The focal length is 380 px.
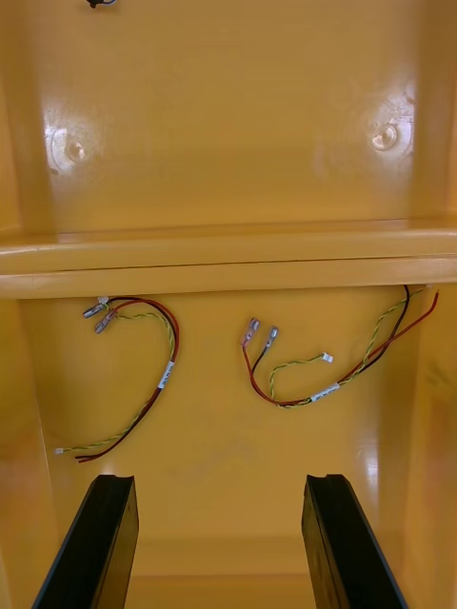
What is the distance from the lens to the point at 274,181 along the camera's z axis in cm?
26.0

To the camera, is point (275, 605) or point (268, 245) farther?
point (275, 605)

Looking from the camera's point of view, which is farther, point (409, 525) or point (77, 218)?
point (409, 525)

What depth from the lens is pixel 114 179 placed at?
10.26 inches

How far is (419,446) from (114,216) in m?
0.29

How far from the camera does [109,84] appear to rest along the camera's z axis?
0.809 feet

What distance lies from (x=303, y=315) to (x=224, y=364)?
71 mm

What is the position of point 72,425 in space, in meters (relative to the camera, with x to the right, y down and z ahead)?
(-0.119, 0.098, 0.302)

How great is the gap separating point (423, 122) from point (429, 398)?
0.20m

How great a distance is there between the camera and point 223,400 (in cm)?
29.6

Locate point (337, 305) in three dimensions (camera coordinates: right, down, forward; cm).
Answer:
(8.7, 0.1, 27.9)

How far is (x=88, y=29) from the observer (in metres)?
0.24

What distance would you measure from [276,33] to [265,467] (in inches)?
12.50

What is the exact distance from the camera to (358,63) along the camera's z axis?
0.24m

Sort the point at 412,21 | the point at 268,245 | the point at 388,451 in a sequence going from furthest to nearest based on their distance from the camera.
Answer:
the point at 388,451, the point at 412,21, the point at 268,245

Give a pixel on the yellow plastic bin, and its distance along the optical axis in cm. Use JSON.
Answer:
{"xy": [229, 266], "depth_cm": 20.9}

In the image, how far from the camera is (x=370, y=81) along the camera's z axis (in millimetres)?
246

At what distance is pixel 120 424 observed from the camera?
30.1 cm
